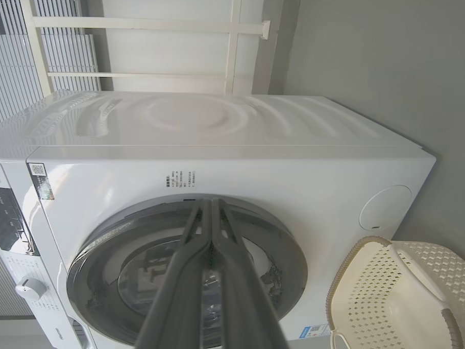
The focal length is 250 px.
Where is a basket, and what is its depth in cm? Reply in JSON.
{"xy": [412, 301], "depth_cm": 49.3}
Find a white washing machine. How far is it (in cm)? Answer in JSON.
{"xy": [88, 176], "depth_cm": 37.8}
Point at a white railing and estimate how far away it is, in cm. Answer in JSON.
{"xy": [233, 27], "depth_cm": 107.9}
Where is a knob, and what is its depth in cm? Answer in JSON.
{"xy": [31, 288], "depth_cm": 50.5}
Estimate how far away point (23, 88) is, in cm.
130.5
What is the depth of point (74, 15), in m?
1.088
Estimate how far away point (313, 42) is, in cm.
86.6
